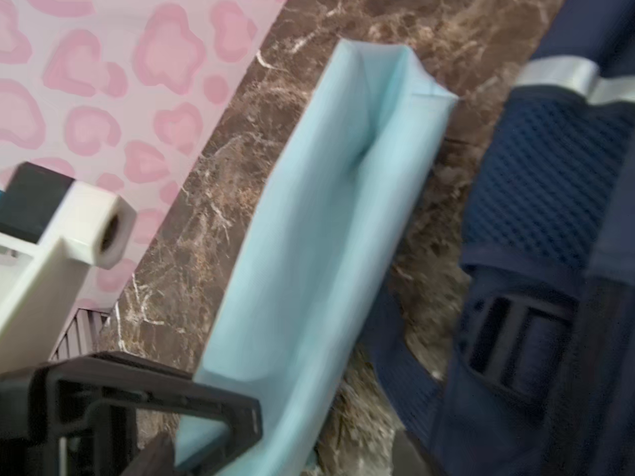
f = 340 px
### In the picture, is moving to the bag at (593,420) from the centre a move towards or away from the left edge?
away from

### To move the bag at (593,420) toward the middle of the image, do I slide it right or left?
left

